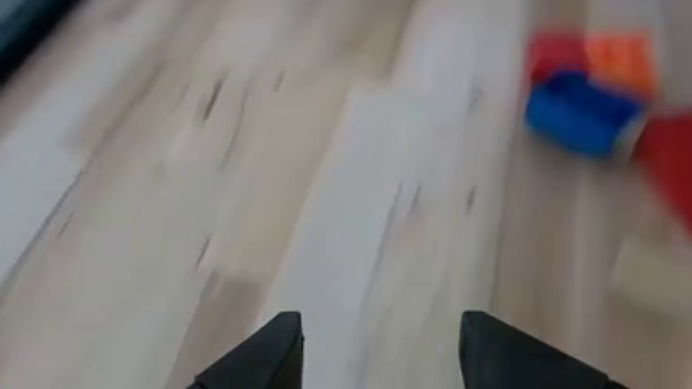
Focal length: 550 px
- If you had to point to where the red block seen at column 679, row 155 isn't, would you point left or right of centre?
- left
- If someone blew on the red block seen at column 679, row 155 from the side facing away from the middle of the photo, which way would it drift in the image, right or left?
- left
